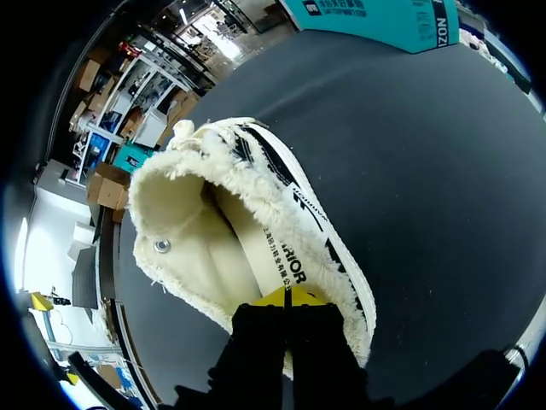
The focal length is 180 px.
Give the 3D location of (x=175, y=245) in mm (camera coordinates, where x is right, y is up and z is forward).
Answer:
(-63, -16, 88)

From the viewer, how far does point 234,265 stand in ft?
0.375

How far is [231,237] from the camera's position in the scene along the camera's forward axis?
0.122 metres

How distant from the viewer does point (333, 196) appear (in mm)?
141

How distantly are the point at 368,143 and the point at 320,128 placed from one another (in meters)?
0.053

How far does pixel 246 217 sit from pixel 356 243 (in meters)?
0.082

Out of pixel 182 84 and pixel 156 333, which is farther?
pixel 182 84

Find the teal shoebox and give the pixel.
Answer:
(384, 17)

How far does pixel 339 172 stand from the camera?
0.144 metres

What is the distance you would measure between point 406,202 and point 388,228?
0.084ft

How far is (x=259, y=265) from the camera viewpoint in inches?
4.62

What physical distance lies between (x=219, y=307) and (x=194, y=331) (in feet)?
0.505

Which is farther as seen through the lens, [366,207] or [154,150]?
[154,150]

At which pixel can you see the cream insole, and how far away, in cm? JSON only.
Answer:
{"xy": [273, 251], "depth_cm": 11.4}

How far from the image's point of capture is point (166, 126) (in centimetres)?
110.2

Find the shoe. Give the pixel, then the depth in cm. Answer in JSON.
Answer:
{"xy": [294, 196], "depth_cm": 8.9}

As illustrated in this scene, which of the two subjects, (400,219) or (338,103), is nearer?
(400,219)

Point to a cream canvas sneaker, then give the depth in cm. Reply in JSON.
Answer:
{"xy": [257, 196], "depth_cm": 5.9}

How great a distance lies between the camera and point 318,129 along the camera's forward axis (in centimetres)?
16.4

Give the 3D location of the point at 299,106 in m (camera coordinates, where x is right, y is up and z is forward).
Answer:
(0.018, 0.134, 0.185)

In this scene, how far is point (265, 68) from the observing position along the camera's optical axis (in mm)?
260
